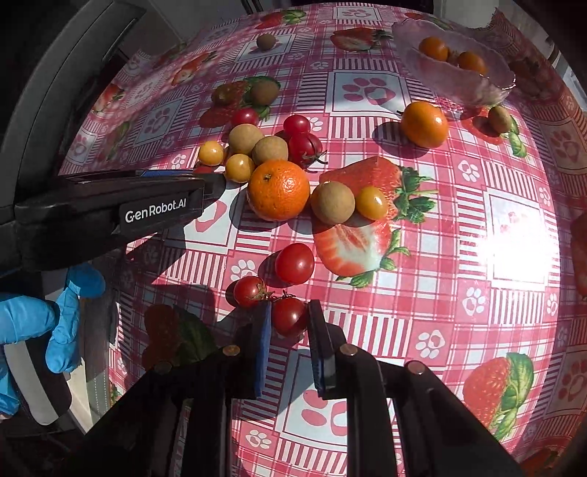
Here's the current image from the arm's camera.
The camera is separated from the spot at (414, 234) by one hundred twenty-six millimetres.
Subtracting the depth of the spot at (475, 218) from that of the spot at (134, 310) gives fifty-seven millimetres.
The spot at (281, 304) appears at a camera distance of one hundred ten millimetres.
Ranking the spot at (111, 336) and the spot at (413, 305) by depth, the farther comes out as the spot at (111, 336).
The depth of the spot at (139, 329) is one hundred sixty-six millimetres.
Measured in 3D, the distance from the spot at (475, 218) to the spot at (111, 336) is three hundred forty-eight millimetres.
